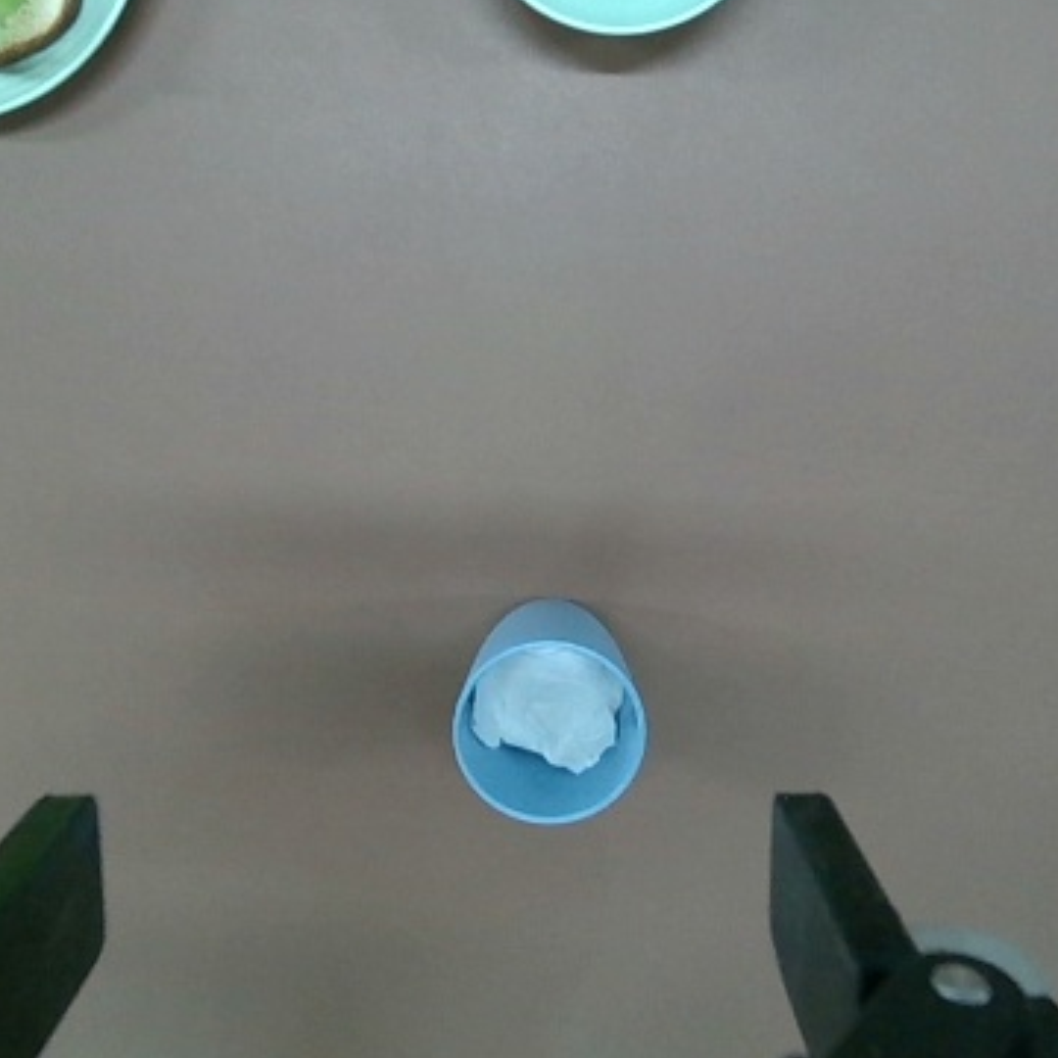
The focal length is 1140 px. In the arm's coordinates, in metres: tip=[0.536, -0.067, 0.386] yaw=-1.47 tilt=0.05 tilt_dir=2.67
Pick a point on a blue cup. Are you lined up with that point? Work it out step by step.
Blue cup: pixel (512, 780)
Where the gripper would land: (515, 408)
Error right in the picture ≈ -0.003 m
Error up in the picture ≈ -0.156 m
Picture right, in the arm's axes = (cos(yaw), sin(yaw)) = (cos(-1.47), sin(-1.47)) = (0.101, -0.995)
Picture up, in the arm's axes = (-sin(yaw), cos(yaw)) = (0.995, 0.101)
Move = error right * picture right + error up * picture up = -0.003 * (0.101, -0.995) + (-0.156) * (0.995, 0.101) = (-0.156, -0.013) m
New position = tip + move = (0.536, -0.067) + (-0.156, -0.013) = (0.380, -0.080) m
Length of the move = sqrt((-0.156)^2 + (-0.013)^2) = 0.157 m
Lined up (within 0.02 m)? 0.157 >= 0.02, so no
